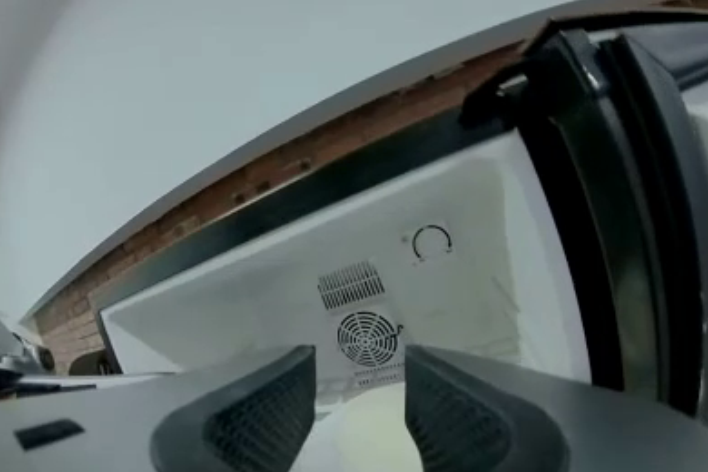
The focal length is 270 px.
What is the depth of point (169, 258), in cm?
16.6
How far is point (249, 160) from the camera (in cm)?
56.3
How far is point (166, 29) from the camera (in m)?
0.53
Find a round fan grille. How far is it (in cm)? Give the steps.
Position in the image: (369, 338)
Edges: (339, 335), (397, 343)
Size in pixels = sqrt((397 - 339)^2 + (343 - 335)^2) = 59 px
Actual size: about 7.7 cm
Depth = focal length * actual size / size in pixels = 270 * 7.7 / 59 = 35.2 cm
